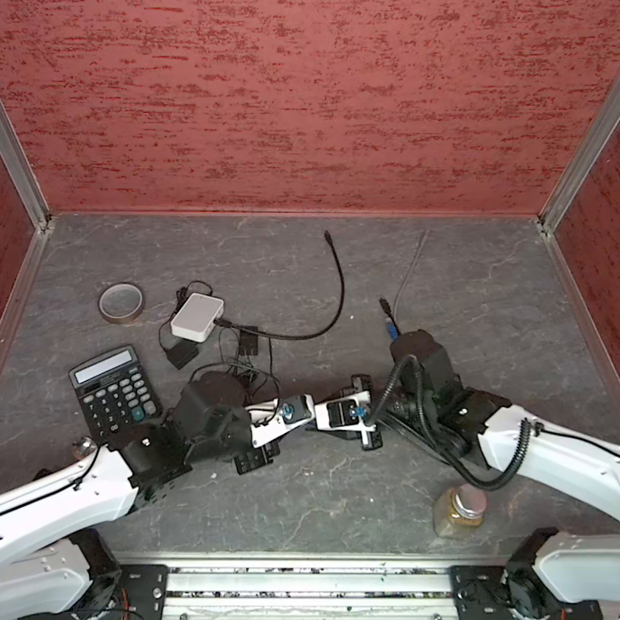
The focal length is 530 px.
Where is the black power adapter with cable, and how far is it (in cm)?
(181, 355), 99.0 cm
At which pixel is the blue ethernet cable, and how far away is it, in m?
(392, 327), 1.041 m
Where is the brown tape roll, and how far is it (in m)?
(120, 302), 1.084 m
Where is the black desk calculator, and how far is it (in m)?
(114, 391), 0.929 m
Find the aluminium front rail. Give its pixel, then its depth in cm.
(208, 597), 76.4 cm
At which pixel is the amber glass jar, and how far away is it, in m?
(459, 512), 0.735 m
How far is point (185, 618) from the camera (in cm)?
73.6
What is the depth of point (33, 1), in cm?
89.8
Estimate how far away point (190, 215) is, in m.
1.251
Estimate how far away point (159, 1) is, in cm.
88.9
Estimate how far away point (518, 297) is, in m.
1.105
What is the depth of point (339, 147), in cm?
112.9
